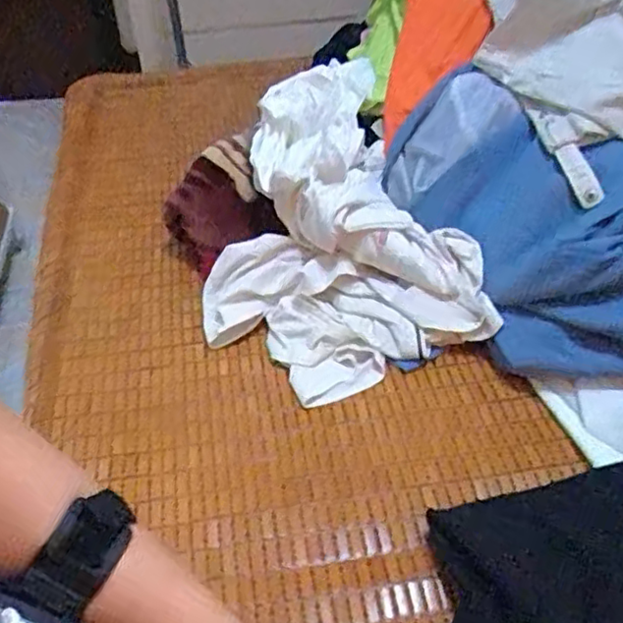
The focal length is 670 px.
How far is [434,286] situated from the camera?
2.779ft

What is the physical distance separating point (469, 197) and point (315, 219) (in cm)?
21.5

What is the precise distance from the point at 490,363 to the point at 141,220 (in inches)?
23.22

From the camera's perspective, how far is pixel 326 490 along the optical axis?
0.70 metres

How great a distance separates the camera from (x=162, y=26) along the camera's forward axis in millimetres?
1949

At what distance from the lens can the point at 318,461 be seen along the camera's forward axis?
72.7cm

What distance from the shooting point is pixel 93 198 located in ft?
3.87

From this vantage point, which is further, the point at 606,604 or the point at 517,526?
the point at 517,526

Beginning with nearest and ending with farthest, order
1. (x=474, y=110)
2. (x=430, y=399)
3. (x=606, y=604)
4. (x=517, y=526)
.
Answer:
(x=606, y=604)
(x=517, y=526)
(x=430, y=399)
(x=474, y=110)

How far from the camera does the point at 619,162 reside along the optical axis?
782 mm

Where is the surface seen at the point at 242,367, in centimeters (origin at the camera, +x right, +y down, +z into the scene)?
(-8.7, 6.9, 83.3)

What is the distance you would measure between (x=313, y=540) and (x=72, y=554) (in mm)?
361

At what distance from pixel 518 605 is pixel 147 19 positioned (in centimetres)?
191.5

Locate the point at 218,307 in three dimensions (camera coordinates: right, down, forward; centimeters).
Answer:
(-12.0, -0.6, 86.2)

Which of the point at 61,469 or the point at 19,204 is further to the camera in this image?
the point at 19,204

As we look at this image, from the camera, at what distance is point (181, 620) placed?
0.33 metres

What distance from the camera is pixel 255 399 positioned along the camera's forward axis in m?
0.79

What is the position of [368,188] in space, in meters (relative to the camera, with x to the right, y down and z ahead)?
(0.077, -0.164, 0.894)

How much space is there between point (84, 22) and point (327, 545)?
2.04 meters

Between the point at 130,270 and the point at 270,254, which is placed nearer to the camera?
the point at 270,254

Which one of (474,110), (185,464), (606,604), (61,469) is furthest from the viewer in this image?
(474,110)

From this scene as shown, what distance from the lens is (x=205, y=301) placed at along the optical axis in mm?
874

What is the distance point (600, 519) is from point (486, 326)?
0.27 meters
